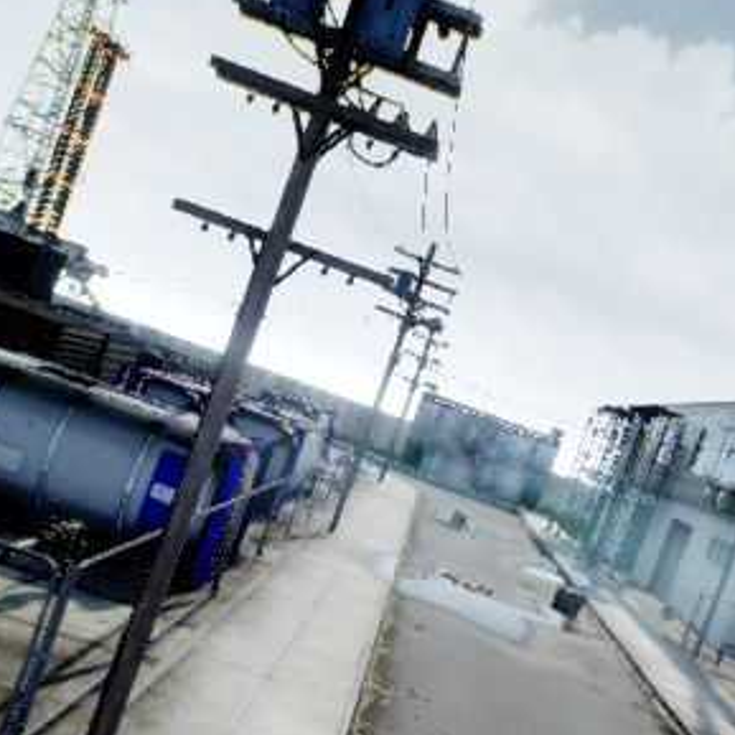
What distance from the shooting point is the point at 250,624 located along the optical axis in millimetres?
15240

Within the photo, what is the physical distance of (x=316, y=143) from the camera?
8553 mm

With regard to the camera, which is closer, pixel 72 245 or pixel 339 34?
pixel 339 34

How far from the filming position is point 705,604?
30.4 metres

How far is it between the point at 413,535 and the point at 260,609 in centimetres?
1728

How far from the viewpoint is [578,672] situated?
1993 cm

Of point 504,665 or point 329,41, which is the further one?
point 504,665

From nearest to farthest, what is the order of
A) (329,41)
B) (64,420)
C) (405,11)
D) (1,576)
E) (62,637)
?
1. (405,11)
2. (329,41)
3. (62,637)
4. (1,576)
5. (64,420)

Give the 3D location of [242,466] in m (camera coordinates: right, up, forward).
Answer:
(-2.43, -2.09, 16.76)

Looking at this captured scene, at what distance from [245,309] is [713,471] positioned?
32.2 metres

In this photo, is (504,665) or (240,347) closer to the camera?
(240,347)

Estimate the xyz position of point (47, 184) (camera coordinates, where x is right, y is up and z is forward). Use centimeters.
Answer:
(-2699, 1516, 7691)

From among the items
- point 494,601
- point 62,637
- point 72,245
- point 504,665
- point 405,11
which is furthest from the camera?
point 72,245

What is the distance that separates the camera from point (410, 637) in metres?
18.4

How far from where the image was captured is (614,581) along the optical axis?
38.3 meters

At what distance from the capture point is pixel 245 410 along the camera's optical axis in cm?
2582

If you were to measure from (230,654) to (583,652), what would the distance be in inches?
505

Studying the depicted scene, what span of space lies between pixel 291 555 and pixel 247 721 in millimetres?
10566

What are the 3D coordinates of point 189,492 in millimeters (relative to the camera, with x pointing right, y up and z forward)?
(-1757, -1307, 8456)

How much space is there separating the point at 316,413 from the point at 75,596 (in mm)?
27303

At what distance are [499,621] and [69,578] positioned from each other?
54.3 ft

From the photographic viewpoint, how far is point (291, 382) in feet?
214

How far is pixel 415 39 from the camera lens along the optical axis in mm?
8439
